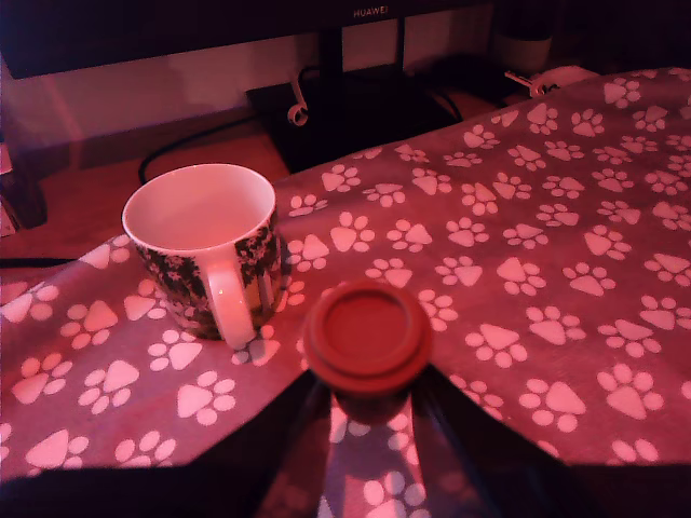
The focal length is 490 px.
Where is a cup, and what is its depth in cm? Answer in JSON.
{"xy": [200, 223], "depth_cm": 31.5}
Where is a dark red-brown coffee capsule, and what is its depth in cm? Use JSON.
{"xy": [368, 334], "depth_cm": 11.1}
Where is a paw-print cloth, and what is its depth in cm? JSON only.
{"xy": [533, 218], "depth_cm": 37.7}
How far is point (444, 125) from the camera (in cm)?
47.0
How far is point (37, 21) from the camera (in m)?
0.315
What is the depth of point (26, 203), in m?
0.372
